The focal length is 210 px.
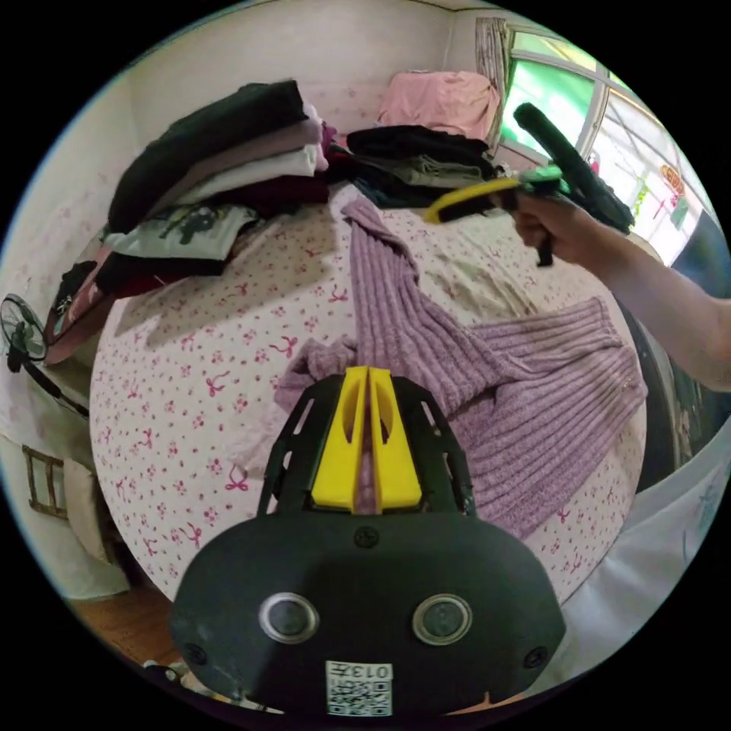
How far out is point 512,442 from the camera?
15.4 cm

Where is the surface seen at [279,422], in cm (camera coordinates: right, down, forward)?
(-7.0, 4.0, 15.5)

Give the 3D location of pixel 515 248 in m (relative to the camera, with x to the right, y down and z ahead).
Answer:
(0.286, -0.239, 0.318)

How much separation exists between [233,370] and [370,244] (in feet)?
0.78

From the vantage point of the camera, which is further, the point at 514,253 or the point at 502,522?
the point at 514,253

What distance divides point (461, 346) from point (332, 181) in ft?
1.61

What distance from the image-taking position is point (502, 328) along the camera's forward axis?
216 mm

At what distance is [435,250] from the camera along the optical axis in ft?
0.93

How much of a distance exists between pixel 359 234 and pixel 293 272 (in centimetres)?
11.2

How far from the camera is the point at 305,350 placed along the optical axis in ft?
0.56

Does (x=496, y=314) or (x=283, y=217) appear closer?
(x=496, y=314)

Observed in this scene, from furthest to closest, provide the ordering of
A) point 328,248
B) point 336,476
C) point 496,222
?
point 496,222, point 328,248, point 336,476

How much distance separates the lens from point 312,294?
235mm

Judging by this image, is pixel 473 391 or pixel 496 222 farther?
pixel 496 222

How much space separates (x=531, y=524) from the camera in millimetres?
130

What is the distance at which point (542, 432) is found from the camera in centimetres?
16.1

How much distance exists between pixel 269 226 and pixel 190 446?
35.2 centimetres

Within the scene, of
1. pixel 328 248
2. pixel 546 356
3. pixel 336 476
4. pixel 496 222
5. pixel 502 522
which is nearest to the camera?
pixel 336 476

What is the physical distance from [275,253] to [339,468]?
1.015ft

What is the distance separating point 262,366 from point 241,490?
0.385 ft

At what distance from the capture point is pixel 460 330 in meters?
0.20

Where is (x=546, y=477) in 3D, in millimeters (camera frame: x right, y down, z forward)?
(173, 103, 150)

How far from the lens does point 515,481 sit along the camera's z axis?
0.14 meters
